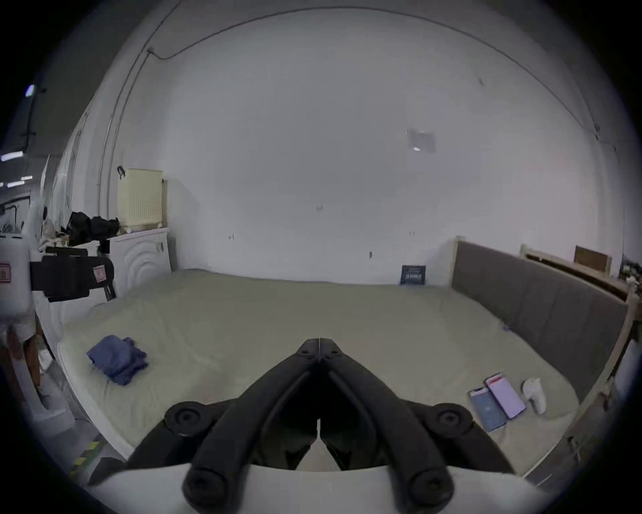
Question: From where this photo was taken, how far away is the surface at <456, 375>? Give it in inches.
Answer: The camera is 15.1 in from the surface at <456, 375>.

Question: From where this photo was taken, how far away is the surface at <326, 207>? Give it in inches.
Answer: The camera is 45.9 in from the surface at <326, 207>.

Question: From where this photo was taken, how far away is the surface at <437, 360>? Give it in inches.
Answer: The camera is 18.2 in from the surface at <437, 360>.

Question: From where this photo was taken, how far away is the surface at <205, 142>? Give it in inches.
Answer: The camera is 44.6 in from the surface at <205, 142>.

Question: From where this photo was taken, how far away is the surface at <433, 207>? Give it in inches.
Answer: The camera is 43.0 in from the surface at <433, 207>.

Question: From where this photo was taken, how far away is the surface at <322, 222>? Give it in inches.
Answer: The camera is 46.7 in from the surface at <322, 222>.

